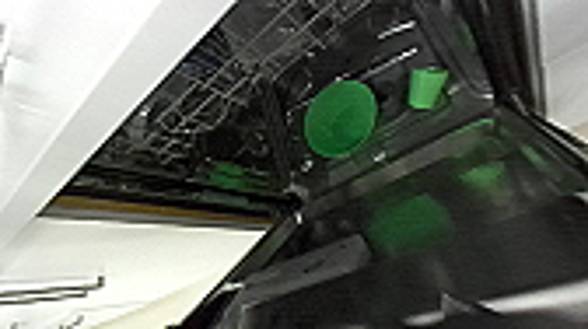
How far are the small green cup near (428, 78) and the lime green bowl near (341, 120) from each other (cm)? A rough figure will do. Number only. 20
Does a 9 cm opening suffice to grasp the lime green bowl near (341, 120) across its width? no
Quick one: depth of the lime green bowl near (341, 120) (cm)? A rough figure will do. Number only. 73
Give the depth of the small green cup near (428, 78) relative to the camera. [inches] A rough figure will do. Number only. 25
